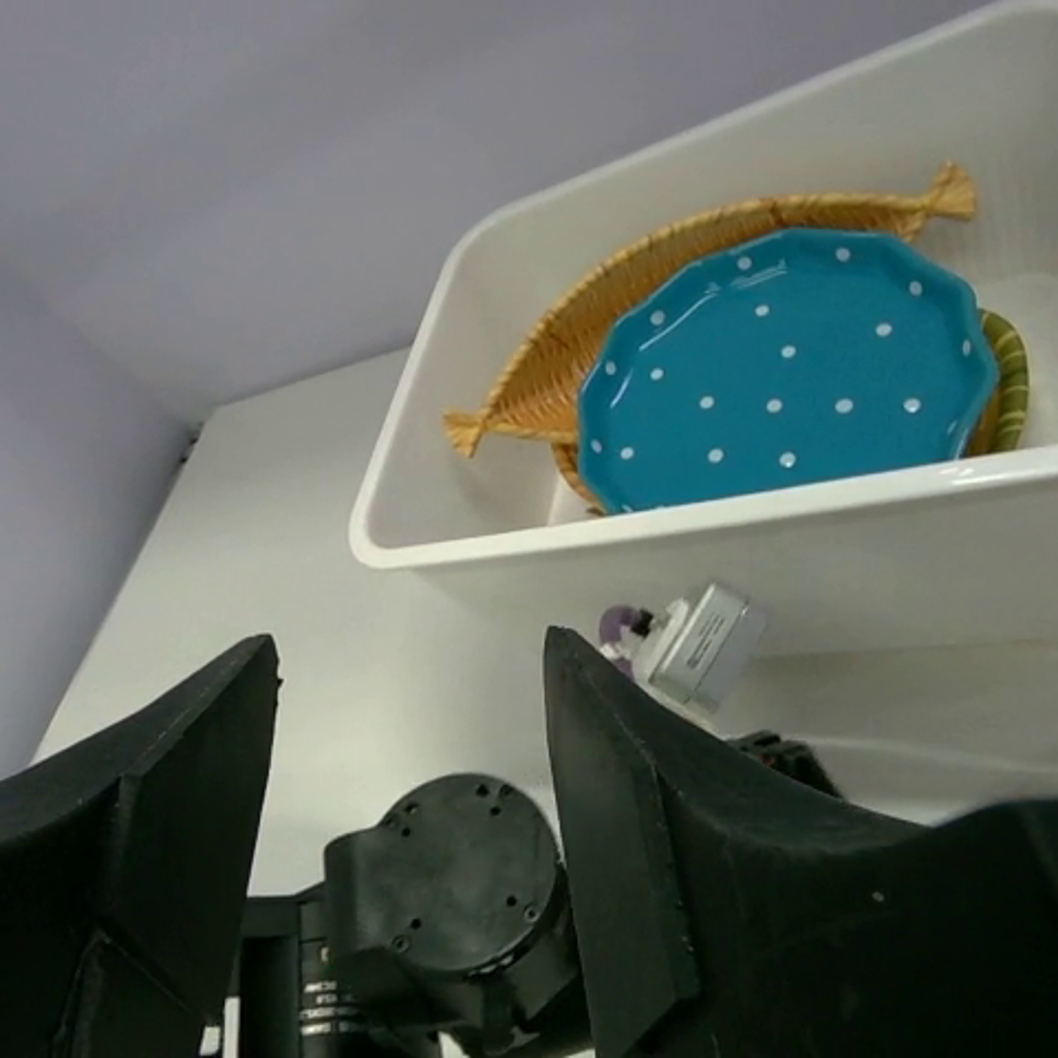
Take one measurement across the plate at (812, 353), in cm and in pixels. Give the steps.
Real size ≈ 19.0 cm
Opposite edges: (581, 392), (979, 327)
Size in pixels = √((979 - 581)² + (392 - 327)²) = 403 px
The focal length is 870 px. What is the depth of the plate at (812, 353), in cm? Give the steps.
Depth = focal length × real size / size in pixels = 870 × 19.0 / 403 = 41.0 cm
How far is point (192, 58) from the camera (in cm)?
67.9
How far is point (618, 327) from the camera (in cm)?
48.8
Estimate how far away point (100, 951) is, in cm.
7.0
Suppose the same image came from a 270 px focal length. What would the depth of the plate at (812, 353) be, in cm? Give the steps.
Depth = focal length × real size / size in pixels = 270 × 19.0 / 403 = 12.7 cm
